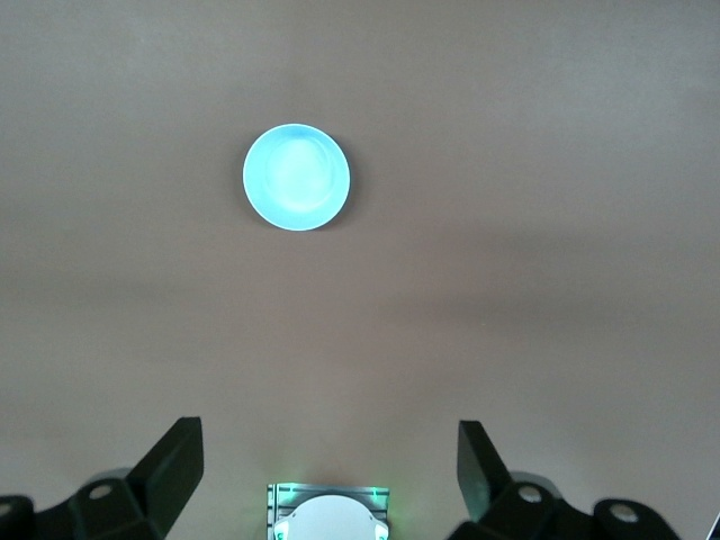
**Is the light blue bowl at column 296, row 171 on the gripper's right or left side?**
left

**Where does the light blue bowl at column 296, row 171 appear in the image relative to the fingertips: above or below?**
above

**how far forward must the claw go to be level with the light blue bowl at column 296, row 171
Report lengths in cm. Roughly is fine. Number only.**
39

